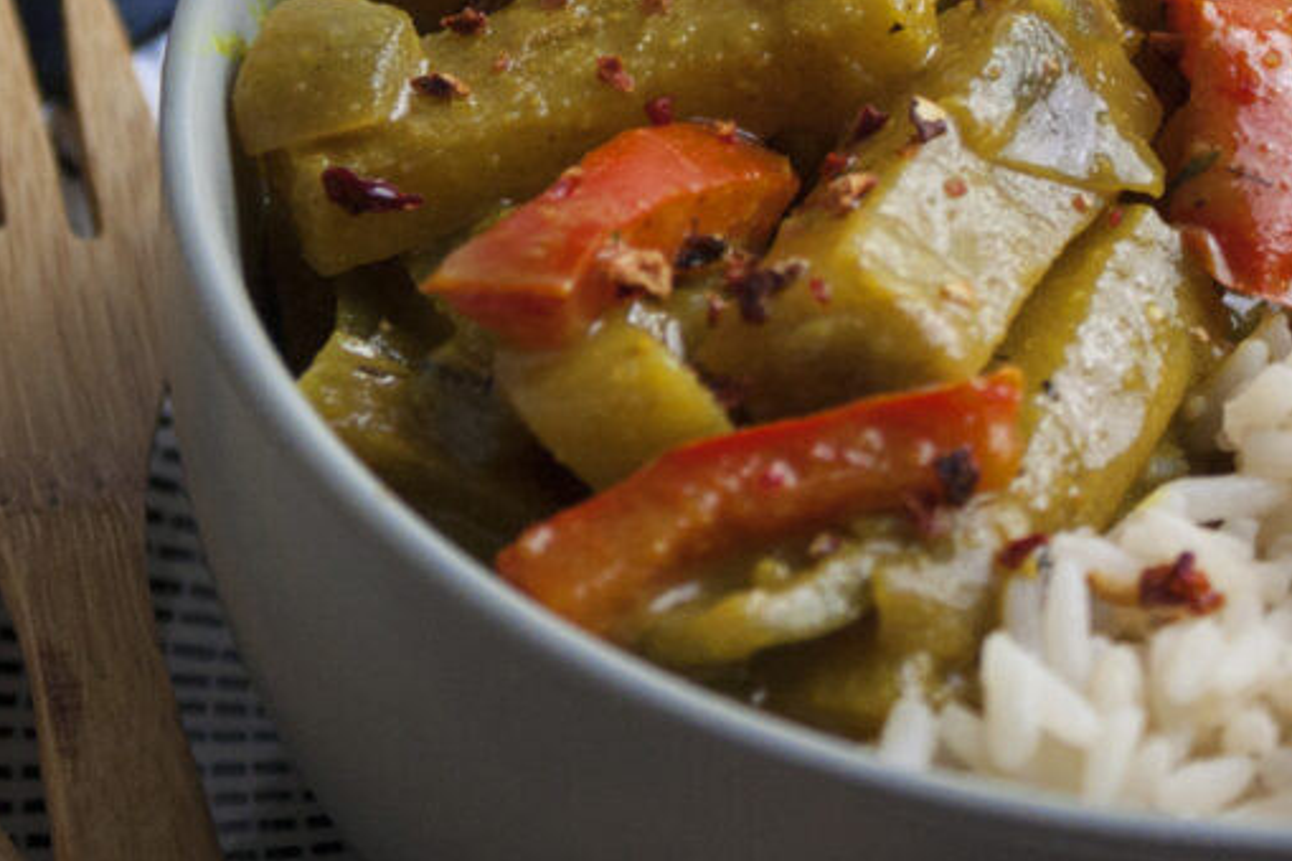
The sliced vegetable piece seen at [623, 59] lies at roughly 31.5 cm from the camera.
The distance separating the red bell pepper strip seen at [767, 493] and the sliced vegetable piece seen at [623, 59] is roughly 4.1 cm.
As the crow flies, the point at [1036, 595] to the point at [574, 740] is 3.6 cm.
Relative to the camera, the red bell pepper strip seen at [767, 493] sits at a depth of 28.9 cm.
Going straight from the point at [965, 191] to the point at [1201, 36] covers 2.9 cm.
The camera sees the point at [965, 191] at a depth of 30.5 cm.
